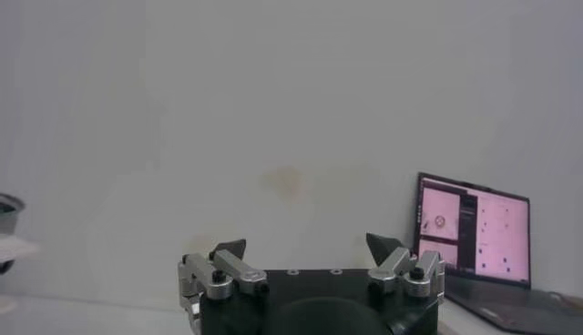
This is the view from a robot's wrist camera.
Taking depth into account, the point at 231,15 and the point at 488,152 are 78 centimetres apart.
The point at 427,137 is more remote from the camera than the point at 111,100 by 16 centimetres.
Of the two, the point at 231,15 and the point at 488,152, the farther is the point at 488,152.
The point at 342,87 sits 74 centimetres from the camera.
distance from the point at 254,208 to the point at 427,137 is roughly 49 centimetres
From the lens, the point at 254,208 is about 69 centimetres away.
